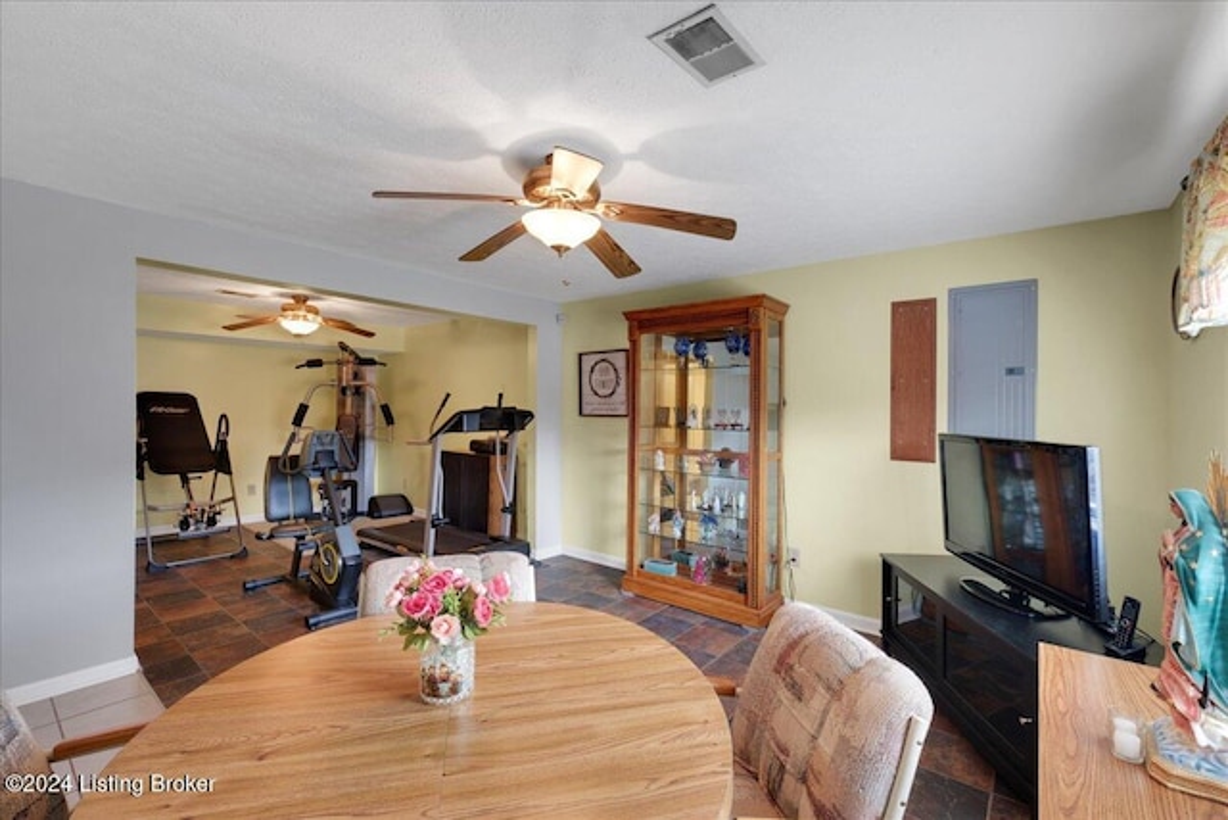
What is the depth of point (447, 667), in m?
1.22
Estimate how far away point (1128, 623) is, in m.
1.77
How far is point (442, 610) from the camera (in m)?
1.24
